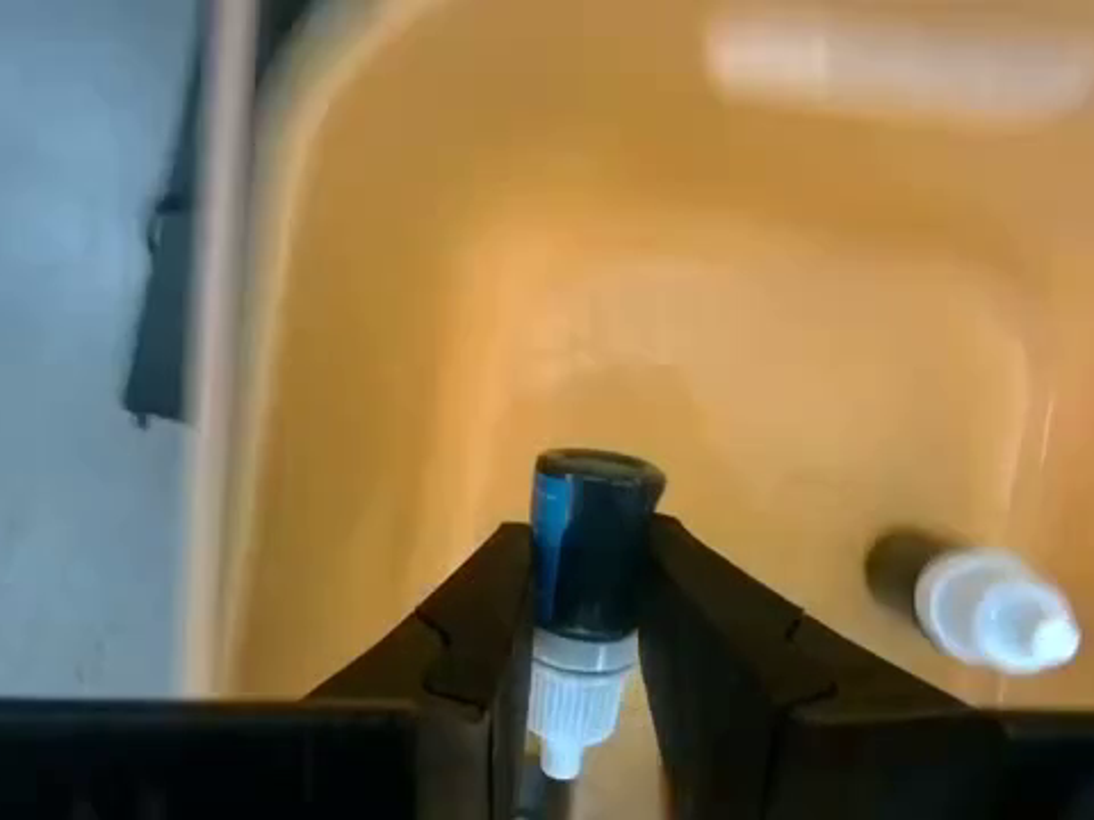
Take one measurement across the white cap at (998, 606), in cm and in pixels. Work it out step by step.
True span ≈ 1.9 cm
Edge pixels: (998, 552), (998, 670)
Apparent span = 670 - 552 = 118 px
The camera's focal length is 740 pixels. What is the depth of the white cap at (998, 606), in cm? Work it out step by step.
Depth = focal length · true span / apparent span = 740 · 1.9 / 118 = 11.9 cm
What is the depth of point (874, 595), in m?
0.152
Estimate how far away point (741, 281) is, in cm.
15.4
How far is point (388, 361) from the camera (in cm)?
12.6
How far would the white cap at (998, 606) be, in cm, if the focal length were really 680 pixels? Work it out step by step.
Depth = focal length · true span / apparent span = 680 · 1.9 / 118 = 10.9 cm
